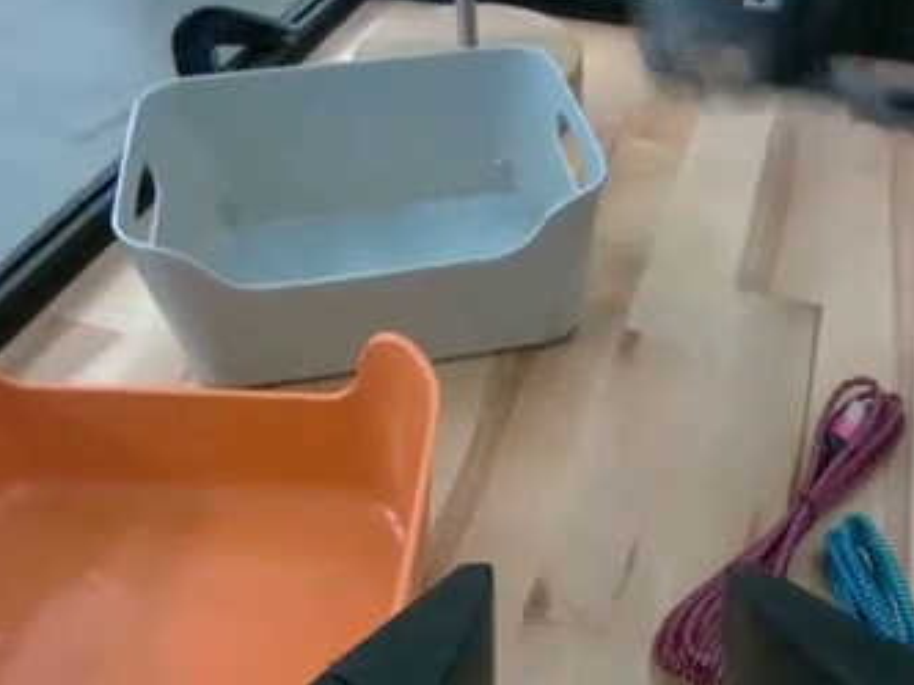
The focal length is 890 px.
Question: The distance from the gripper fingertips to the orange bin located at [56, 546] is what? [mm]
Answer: Approximately 289 millimeters.

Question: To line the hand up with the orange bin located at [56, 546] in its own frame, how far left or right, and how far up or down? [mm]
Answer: Left 187 millimeters / down 93 millimeters.

